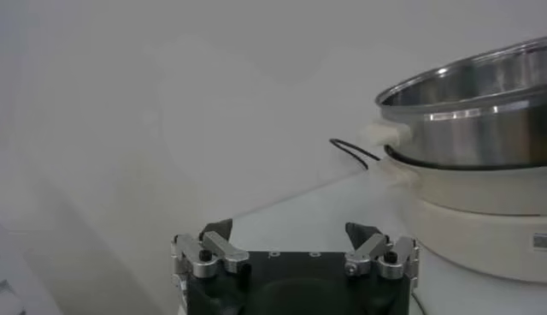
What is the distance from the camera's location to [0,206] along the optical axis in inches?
23.73

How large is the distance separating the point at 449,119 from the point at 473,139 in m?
0.03

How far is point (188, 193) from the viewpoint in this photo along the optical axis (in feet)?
2.19

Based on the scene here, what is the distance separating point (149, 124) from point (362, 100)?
50.0 cm

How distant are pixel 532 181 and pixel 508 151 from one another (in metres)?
0.04

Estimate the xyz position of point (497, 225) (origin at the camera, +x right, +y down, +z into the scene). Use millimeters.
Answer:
(240, 72, 300)

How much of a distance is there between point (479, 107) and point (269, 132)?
0.45 m

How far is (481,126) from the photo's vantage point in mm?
265

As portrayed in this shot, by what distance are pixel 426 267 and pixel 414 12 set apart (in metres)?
0.57

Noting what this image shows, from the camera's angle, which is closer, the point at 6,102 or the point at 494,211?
the point at 494,211

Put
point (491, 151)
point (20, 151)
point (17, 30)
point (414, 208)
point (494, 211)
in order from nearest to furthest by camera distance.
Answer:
1. point (491, 151)
2. point (494, 211)
3. point (414, 208)
4. point (17, 30)
5. point (20, 151)

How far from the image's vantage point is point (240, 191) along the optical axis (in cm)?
68.9

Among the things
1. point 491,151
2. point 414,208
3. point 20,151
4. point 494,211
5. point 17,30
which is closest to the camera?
point 491,151

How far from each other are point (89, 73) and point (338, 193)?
0.60 metres

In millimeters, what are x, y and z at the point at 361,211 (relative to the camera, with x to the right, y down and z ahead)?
(180, 109, 580)

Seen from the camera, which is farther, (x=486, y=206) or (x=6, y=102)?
(x=6, y=102)

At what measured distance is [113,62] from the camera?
0.57m

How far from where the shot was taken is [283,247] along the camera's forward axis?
0.55 m

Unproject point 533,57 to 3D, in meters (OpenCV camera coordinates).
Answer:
(0.386, -0.150, 0.416)

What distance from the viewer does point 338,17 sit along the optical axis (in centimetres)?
62.4

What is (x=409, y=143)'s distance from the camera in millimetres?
338

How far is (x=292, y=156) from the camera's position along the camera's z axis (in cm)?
68.9

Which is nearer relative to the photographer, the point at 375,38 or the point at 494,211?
the point at 494,211
